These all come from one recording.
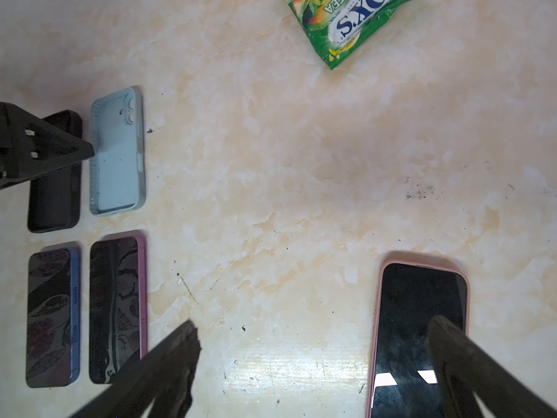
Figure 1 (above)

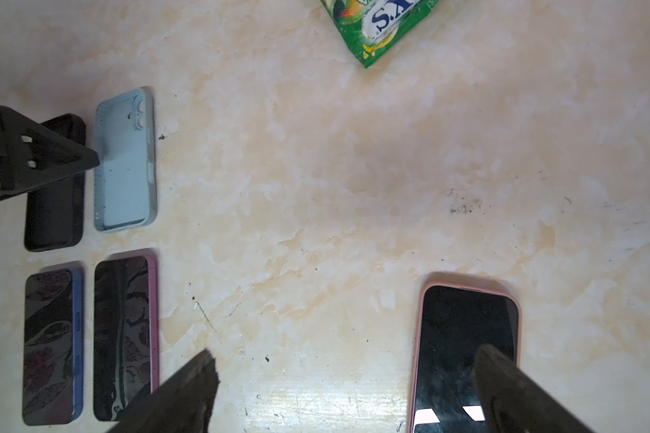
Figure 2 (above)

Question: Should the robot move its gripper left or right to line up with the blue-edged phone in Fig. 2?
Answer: left

